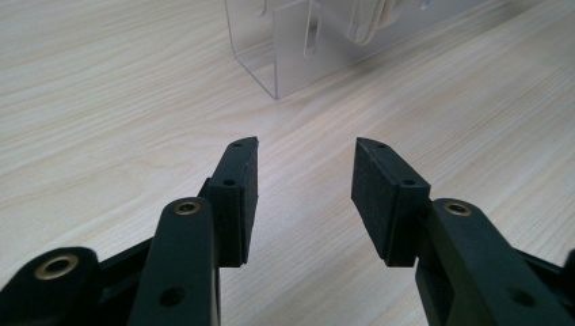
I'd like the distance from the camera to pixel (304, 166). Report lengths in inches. Estimated at 7.2 inches.
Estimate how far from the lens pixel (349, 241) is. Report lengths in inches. Close to 6.1 inches.
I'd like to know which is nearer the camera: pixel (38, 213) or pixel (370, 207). pixel (370, 207)
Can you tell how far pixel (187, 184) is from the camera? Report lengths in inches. 6.8 inches.
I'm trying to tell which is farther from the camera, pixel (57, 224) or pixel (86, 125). Pixel (86, 125) is more distant.
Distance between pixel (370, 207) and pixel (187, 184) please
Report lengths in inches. roughly 4.6 inches
